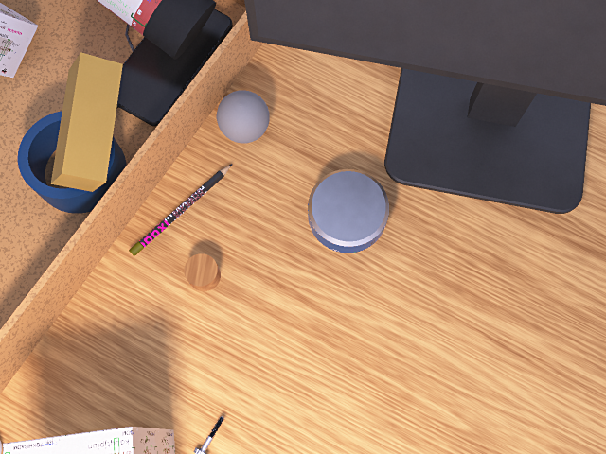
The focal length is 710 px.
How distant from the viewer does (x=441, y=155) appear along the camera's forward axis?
0.77 meters

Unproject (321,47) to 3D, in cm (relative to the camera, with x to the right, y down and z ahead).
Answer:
(1.8, -17.5, 69.3)

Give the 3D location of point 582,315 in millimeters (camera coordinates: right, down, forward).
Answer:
(294, 93, 731)

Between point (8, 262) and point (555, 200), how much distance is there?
582 millimetres

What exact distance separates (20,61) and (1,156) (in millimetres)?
111

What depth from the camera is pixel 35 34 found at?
830 millimetres

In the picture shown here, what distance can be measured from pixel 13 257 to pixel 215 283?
213mm

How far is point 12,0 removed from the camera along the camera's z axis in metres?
0.84

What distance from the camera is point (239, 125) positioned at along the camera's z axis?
744mm

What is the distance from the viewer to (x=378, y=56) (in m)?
0.69

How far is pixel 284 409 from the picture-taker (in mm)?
708

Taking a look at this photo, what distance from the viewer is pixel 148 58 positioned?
80.7cm

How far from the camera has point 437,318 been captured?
73.2 cm

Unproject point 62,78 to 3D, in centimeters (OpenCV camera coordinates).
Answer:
(-27.0, -16.8, 81.4)

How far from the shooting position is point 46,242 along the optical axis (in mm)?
758
